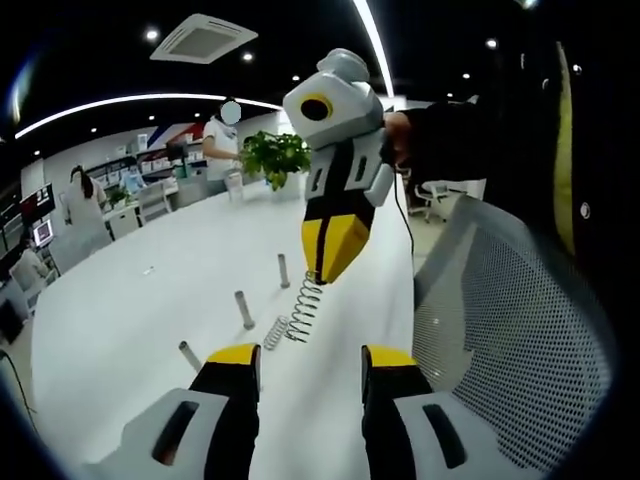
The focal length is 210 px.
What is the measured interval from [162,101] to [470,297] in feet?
19.167

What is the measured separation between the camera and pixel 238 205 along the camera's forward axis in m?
0.943

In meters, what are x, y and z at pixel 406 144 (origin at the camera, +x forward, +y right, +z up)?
(0.209, 0.104, 0.120)

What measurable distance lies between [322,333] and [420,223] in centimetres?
308.5

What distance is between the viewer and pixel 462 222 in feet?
0.860

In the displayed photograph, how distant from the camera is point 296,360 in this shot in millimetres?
218

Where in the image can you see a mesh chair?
(520, 331)

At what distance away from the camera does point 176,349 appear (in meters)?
0.219

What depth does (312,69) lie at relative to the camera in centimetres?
338.4

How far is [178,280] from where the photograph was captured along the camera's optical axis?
1.243 ft

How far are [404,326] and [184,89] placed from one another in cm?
504.1

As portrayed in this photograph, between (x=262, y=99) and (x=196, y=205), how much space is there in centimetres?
504.8

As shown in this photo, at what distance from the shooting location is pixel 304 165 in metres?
0.851

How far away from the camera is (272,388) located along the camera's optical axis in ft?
0.598

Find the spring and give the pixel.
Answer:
(308, 305)

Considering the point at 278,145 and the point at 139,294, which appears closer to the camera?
the point at 139,294

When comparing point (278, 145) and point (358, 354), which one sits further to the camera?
point (278, 145)

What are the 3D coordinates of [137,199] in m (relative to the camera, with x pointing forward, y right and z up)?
(2.092, -2.484, 0.665)

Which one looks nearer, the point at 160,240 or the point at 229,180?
the point at 160,240
